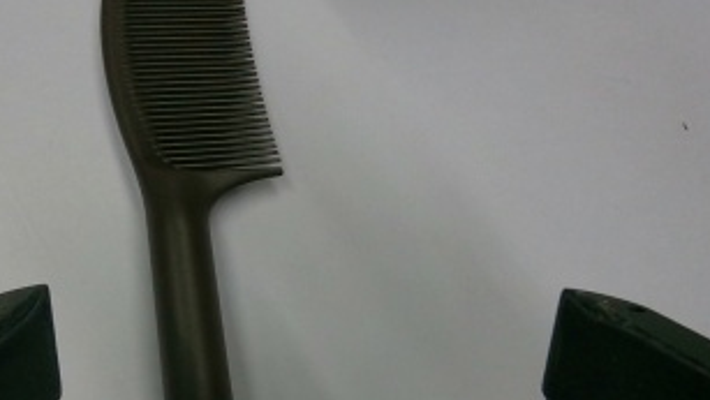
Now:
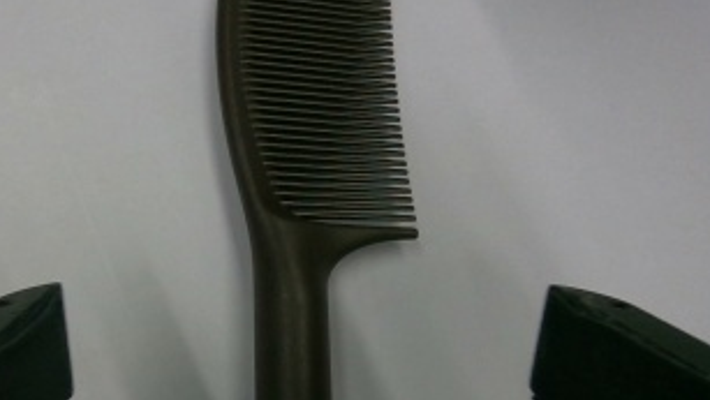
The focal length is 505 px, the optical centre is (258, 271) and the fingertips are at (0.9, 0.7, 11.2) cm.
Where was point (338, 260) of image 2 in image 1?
[215, 200]
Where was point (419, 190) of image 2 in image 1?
[284, 137]
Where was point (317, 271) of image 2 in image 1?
[198, 213]
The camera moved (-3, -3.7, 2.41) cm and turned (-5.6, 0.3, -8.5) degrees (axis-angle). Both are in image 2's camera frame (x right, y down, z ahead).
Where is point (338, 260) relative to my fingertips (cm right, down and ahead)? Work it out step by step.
Same point in image 1: (215, 200)
Lens distortion: small
Without the rotation = (215, 200) rotated by (5.6, -0.3, 8.5) degrees = (226, 143)
Shift in y = 143 - 260 = -117 px
Pixels from centre = 143 - 271 = -128 px
Depth = (focal length · move down - pixels from centre · move ahead) / shift = (505 · (-3.7) - (-128) · 2.41) / (-117) = (-1868.5 - (-308.48)) / (-117) = -1560.02 / (-117) = 13.3 cm
Right of the camera = (x - centre x) · depth / focal length = (338 - 258) · 13.3 / 505 = 2.1 cm
Down from the camera = (y - centre y) · depth / focal length = (260 - 271) · 13.3 / 505 = -0.3 cm
From the fingertips = (right, down, depth) - fingertips = (2.1, -0.3, 13.3) - (0.9, 0.7, 11.2) = (1.2, -1.0, 2.1) cm
Between the fingers? no
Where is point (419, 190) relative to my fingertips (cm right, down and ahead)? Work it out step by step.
Same point in image 1: (284, 137)
Lens distortion: small
Without the rotation = (284, 137) rotated by (5.6, -0.3, 8.5) degrees = (306, 88)
Shift in x = 306 - 419 = -113 px
Pixels from centre = 306 - 258 = 48 px
Depth = (focal length · move right - pixels from centre · move ahead) / shift = (505 · (-3) - 48 · 2.41) / (-113) = (-1515 - 115.68) / (-113) = -1630.68 / (-113) = 14.4 cm
Right of the camera = (x - centre x) · depth / focal length = (419 - 258) · 14.4 / 505 = 4.6 cm
Down from the camera = (y - centre y) · depth / focal length = (190 - 271) · 14.4 / 505 = -2.3 cm
From the fingertips = (right, down, depth) - fingertips = (4.6, -2.3, 14.4) - (0.9, 0.7, 11.2) = (3.7, -3.0, 3.2) cm
Between the fingers? no
